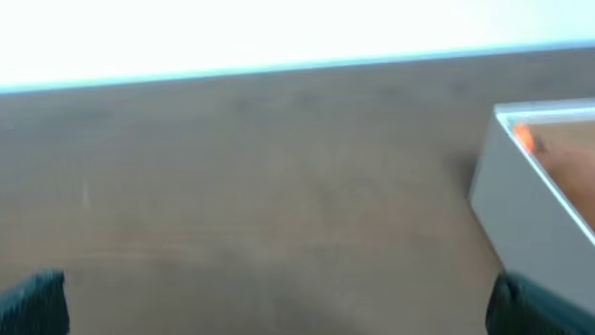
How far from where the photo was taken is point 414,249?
38.4 cm

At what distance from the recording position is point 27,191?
1.475 ft

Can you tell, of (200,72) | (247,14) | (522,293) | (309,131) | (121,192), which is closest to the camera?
(522,293)

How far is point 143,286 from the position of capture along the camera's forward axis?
0.36 metres

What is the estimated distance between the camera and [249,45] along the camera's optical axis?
60.7cm

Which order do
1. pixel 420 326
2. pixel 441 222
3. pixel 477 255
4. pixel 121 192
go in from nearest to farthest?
pixel 420 326 < pixel 477 255 < pixel 441 222 < pixel 121 192

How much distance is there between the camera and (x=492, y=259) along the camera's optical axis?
0.37m

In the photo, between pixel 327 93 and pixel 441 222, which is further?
pixel 327 93

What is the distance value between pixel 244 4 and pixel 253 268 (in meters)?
0.36

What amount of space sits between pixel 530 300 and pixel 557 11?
677 mm

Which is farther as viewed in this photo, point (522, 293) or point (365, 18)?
point (365, 18)

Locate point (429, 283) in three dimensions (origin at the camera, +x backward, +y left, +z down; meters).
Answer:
(-0.357, -0.102, 0.090)

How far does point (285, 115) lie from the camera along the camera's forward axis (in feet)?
1.79

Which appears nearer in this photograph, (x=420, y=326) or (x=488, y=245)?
(x=420, y=326)

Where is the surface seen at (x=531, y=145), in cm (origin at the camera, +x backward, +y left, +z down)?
(-34.8, -17.9, -1.8)

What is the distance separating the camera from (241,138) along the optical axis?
513 millimetres

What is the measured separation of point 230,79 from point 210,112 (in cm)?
8.8

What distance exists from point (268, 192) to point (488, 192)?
0.20m

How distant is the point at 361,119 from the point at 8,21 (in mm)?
476

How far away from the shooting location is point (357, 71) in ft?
2.06

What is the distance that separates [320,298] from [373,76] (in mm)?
360

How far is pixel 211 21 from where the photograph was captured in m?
0.58

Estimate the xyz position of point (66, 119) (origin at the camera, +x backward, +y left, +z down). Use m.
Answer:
(-0.556, 0.302, -0.063)
